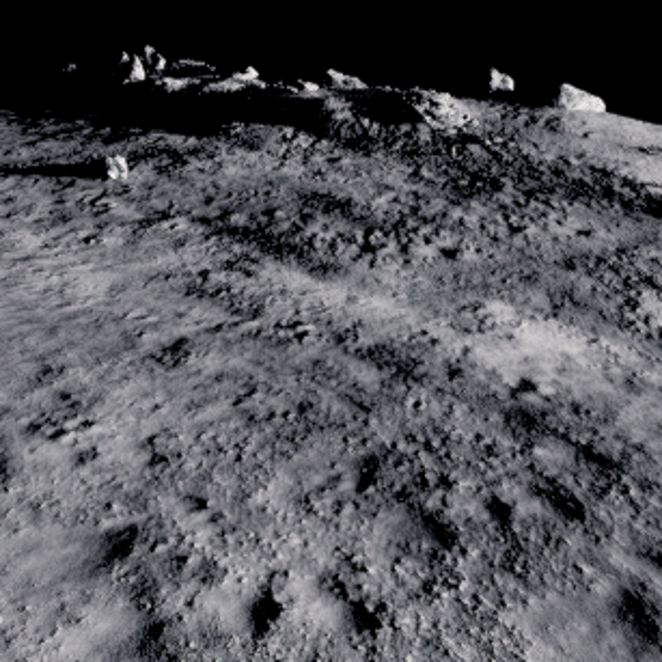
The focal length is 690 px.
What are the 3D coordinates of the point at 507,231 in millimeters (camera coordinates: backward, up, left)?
(-31075, 3971, -7423)

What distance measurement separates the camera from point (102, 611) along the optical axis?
20.5 feet

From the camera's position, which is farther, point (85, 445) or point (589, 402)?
point (589, 402)

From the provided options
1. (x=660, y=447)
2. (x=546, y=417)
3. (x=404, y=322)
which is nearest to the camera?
(x=660, y=447)

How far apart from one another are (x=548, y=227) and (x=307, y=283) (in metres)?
14.8

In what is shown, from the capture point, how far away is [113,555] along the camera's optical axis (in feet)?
23.6

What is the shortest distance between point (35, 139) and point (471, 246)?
32744 millimetres

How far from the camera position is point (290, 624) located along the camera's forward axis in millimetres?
6489

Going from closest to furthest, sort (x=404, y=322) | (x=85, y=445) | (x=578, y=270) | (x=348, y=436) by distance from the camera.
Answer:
(x=85, y=445)
(x=348, y=436)
(x=404, y=322)
(x=578, y=270)

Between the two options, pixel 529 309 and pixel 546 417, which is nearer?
pixel 546 417

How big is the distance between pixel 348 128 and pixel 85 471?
46.6m

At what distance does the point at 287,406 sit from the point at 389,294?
10.4m

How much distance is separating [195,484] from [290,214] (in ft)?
76.6

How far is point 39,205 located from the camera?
29695mm

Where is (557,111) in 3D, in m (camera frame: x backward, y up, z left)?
(-65.03, 18.27, -19.25)

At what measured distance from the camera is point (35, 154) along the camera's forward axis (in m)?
41.6

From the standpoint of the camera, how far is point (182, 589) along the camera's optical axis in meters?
6.76

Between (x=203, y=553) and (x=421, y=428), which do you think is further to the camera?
(x=421, y=428)

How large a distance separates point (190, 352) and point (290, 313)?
4432 mm

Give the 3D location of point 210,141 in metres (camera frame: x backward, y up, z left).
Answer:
(-49.97, 12.65, 8.46)

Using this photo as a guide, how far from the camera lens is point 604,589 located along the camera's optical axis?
7.84 m

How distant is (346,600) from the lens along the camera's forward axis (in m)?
7.01

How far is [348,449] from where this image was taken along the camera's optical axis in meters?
10.7
